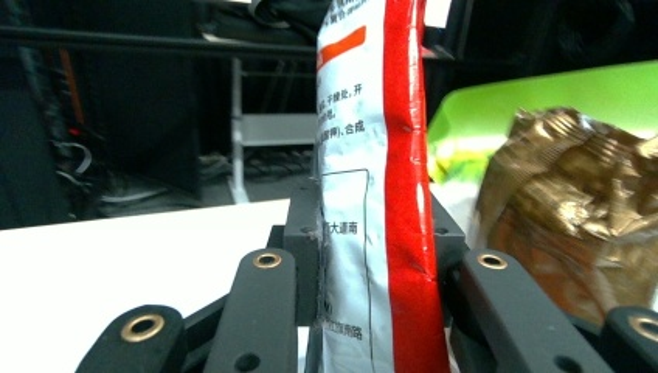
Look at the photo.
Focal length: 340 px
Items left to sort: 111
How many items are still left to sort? 111 items
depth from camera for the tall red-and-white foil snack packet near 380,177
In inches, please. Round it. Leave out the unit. 3
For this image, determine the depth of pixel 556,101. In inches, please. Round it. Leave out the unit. 7
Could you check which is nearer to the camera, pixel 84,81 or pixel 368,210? pixel 368,210
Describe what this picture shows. A dark gripper holds a shiny red-and-white packet with Chinese text over a white table, with a crinkled gold-brown bag and a bright green object to the right.
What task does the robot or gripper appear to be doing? It seems to be gripping a packaged item to pick it up or move it.
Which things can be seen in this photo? Gripper, red-and-white packet, gold-brown bag, green object, white table, metal rack
